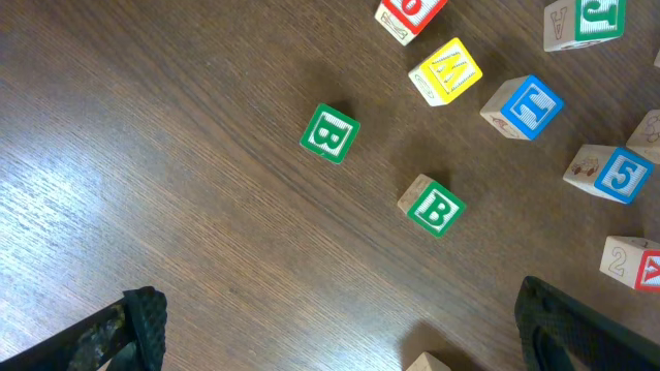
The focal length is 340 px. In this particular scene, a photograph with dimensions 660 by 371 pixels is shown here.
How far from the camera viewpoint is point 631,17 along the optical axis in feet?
0.76

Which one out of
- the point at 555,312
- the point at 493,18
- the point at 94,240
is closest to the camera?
the point at 555,312

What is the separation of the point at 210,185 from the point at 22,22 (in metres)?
0.17

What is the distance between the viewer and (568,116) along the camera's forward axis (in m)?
0.24

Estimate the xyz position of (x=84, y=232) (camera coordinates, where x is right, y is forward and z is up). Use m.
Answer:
(-0.192, 0.260, -0.036)

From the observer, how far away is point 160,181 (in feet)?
0.83

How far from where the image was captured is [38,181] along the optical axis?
0.828 feet

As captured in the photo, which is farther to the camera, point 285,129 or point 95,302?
point 95,302

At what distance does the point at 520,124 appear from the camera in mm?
215

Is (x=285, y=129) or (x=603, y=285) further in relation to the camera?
(x=603, y=285)

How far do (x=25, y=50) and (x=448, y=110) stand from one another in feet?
1.00

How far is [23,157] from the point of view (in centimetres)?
24.9

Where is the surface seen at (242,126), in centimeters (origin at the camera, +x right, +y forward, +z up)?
(-6.4, 24.6, 4.3)

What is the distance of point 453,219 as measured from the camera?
0.23 m

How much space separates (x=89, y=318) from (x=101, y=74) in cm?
22.9

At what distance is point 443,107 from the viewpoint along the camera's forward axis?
0.800ft

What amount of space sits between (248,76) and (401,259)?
18.0 centimetres

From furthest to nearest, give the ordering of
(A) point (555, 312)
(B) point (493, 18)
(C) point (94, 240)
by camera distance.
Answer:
(C) point (94, 240) > (B) point (493, 18) > (A) point (555, 312)

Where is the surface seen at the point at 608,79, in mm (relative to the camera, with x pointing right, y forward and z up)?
(202, 240, 77)

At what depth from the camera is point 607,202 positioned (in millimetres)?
256

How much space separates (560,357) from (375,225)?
0.18m

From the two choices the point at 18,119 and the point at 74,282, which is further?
the point at 74,282

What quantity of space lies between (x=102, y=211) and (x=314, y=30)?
0.21 metres
